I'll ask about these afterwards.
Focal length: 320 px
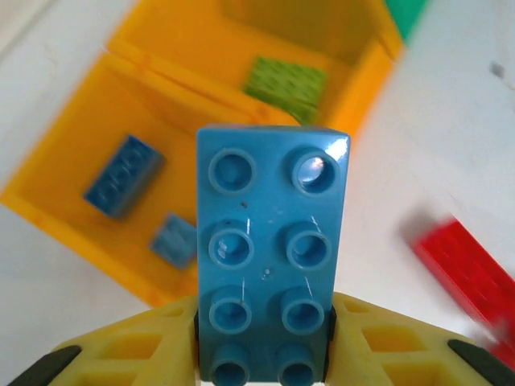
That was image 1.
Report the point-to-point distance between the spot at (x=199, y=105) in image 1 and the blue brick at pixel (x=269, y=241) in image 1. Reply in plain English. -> Measured in 3D, the distance from the spot at (x=199, y=105) in image 1 to the blue brick at pixel (x=269, y=241) in image 1 is 14.6cm.
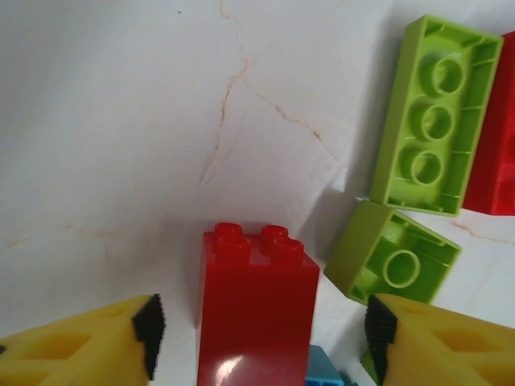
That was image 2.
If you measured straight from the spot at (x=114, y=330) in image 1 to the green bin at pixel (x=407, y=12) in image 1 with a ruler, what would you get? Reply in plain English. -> The distance from the spot at (x=114, y=330) in image 1 to the green bin at pixel (x=407, y=12) in image 1 is 27.1cm.
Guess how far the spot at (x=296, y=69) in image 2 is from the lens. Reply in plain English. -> The scene depth at the spot at (x=296, y=69) in image 2 is 10.9cm.
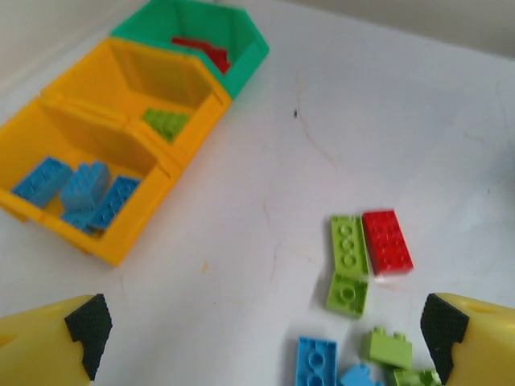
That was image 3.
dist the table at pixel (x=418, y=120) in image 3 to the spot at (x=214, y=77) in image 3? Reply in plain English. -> Going straight from the table at pixel (x=418, y=120) in image 3 to the spot at (x=214, y=77) in image 3 covers 27.2cm.
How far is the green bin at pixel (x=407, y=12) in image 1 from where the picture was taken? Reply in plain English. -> Looking through the camera, the green bin at pixel (x=407, y=12) in image 1 is about 23.2cm away.
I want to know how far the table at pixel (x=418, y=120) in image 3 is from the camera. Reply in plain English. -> As far as I can tell, the table at pixel (x=418, y=120) in image 3 is 41.7cm from the camera.
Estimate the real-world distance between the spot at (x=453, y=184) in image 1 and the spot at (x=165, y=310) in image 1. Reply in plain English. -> The actual distance between the spot at (x=453, y=184) in image 1 and the spot at (x=165, y=310) in image 1 is close to 24.0cm.
